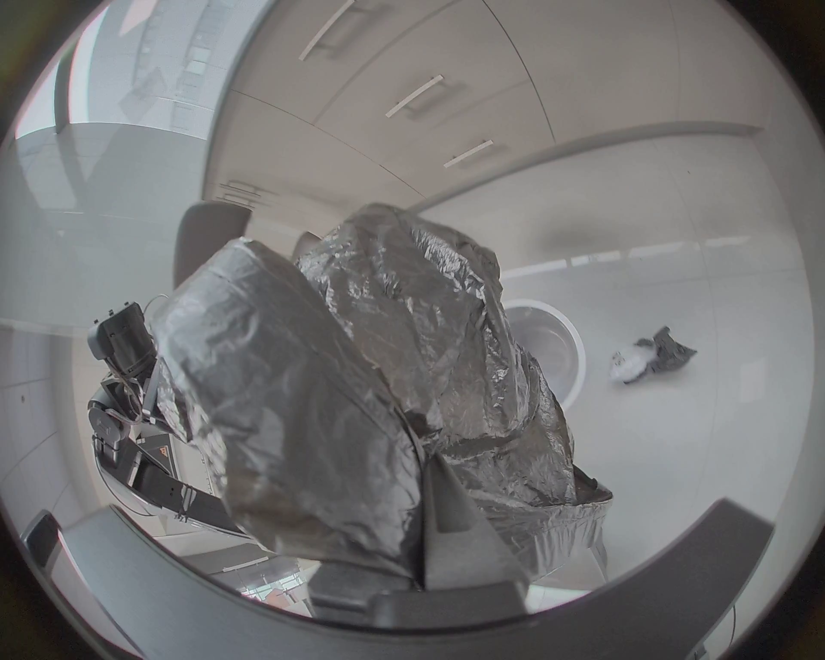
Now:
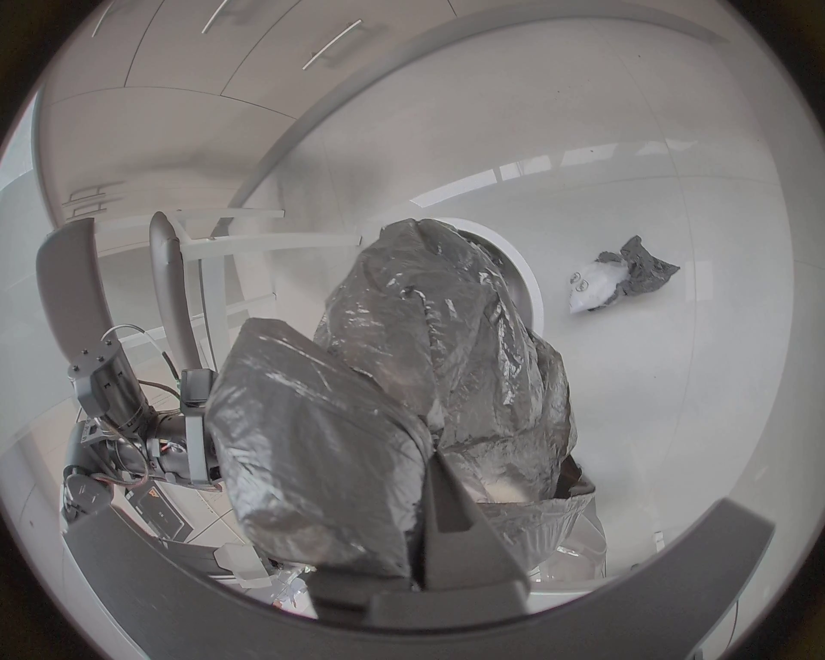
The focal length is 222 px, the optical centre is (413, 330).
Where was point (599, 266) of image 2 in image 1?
[635, 348]
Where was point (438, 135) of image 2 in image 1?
[529, 230]
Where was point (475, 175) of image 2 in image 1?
[552, 266]
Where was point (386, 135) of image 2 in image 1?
[490, 222]
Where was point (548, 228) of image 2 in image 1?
[601, 314]
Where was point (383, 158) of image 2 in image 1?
[484, 239]
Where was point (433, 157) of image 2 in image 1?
[522, 247]
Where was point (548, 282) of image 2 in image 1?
[595, 355]
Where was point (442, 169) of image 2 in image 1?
[528, 257]
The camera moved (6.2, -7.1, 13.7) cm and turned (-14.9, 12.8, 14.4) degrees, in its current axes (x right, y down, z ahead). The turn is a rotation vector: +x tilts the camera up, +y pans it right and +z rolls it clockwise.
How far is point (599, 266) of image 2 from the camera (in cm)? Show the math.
Same point in image 1: (635, 348)
Lens distortion: too large to triangulate
Depth by eye ≈ 31.2 cm
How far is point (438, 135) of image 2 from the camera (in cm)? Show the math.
Same point in image 1: (529, 230)
Lens distortion: too large to triangulate
Depth by eye ≈ 39.1 cm
